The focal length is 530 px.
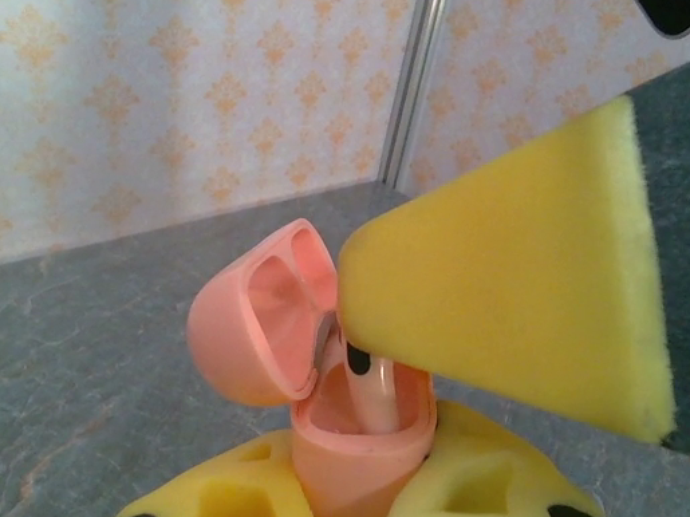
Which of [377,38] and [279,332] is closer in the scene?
[279,332]

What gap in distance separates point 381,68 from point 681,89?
2.737 feet

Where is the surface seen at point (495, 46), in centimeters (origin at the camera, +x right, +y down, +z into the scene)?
(22.3, -31.6, 77.5)

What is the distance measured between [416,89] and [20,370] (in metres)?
0.690

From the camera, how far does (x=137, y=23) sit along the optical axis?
54.5cm

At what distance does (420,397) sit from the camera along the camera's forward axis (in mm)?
80

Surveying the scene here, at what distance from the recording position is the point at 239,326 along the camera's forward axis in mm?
66

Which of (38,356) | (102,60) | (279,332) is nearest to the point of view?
(279,332)

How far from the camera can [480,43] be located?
789 millimetres

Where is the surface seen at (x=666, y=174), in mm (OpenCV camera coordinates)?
(31, -8, 50)

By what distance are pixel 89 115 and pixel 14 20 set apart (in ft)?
0.358

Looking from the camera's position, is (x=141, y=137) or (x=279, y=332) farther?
(x=141, y=137)

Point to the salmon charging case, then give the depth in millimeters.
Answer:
[361,458], 68 millimeters

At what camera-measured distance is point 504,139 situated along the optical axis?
802 millimetres

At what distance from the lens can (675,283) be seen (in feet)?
0.161

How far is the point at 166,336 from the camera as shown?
1.636 feet

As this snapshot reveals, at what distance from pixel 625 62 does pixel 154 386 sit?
665 mm

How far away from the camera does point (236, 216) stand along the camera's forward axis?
0.727 meters
